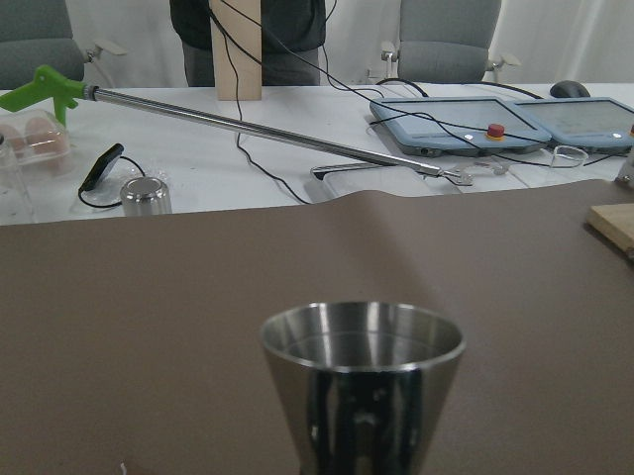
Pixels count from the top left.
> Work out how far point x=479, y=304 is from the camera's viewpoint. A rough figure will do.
Looks like 14 inches.
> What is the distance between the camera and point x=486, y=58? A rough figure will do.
84 inches, roughly.
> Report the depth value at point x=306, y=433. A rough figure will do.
Close to 7 inches.
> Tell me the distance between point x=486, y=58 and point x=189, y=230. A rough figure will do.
It's about 83 inches.
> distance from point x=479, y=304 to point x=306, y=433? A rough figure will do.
I get 9 inches.
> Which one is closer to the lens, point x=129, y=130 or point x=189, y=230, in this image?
Point x=189, y=230 is closer.
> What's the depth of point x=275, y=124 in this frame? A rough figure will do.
Depth: 35 inches.
